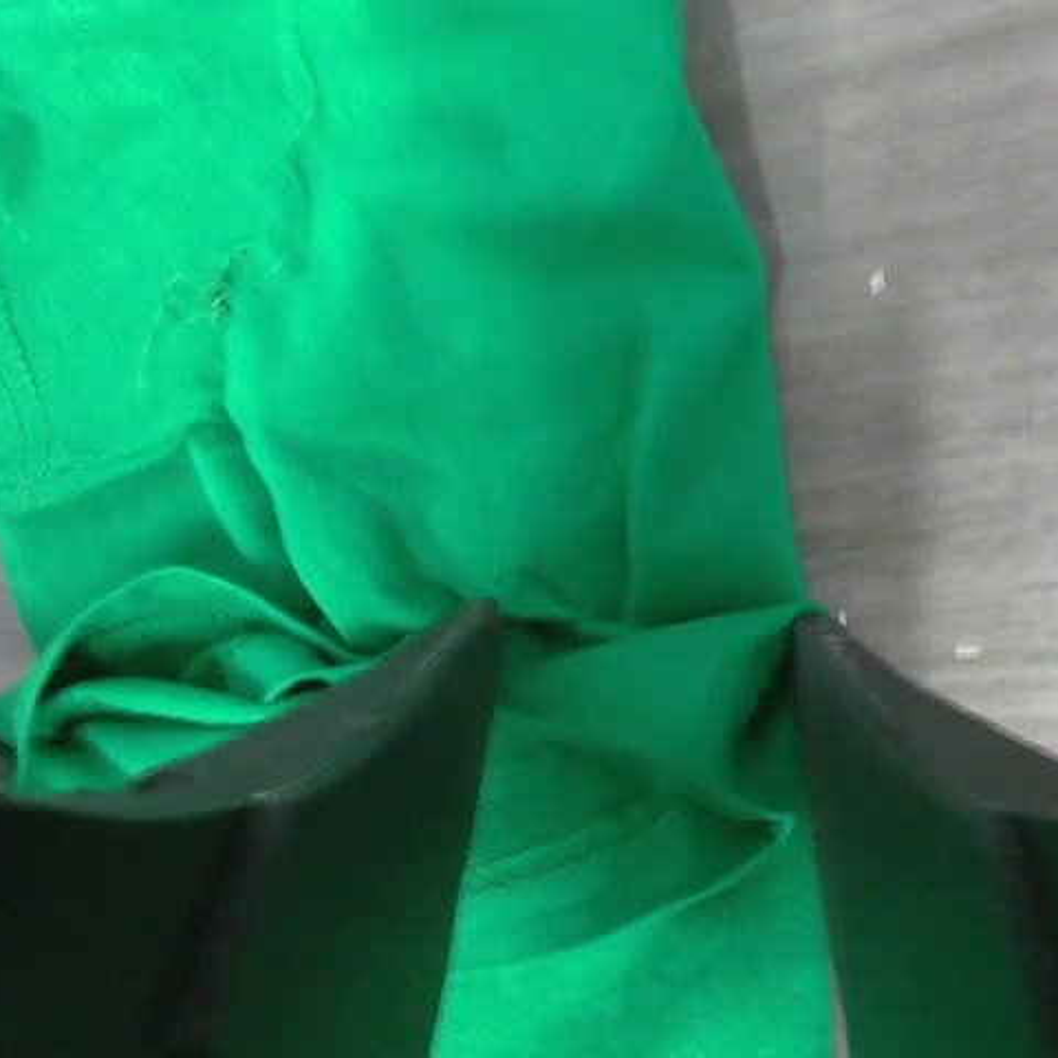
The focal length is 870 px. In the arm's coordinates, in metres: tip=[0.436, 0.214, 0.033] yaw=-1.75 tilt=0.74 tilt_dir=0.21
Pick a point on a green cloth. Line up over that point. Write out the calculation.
Green cloth: at (355, 307)
Spot straight below the gripper: (639, 632)
Error right in the picture ~ -0.044 m
Error up in the picture ~ 0.054 m
Picture right, in the arm's axes = (cos(yaw), sin(yaw)) = (cos(-1.75), sin(-1.75)) = (-0.178, -0.984)
Picture up, in the arm's axes = (-sin(yaw), cos(yaw)) = (0.984, -0.178)
Move = error right * picture right + error up * picture up = -0.044 * (-0.178, -0.984) + 0.054 * (0.984, -0.178) = (0.061, 0.034) m
New position = tip + move = (0.436, 0.214) + (0.061, 0.034) = (0.497, 0.248) m
Length of the move = sqrt(0.061**2 + 0.034**2) = 0.070 m
Lined up to begin with (within 0.02 m)? 0.070 >= 0.02, so no
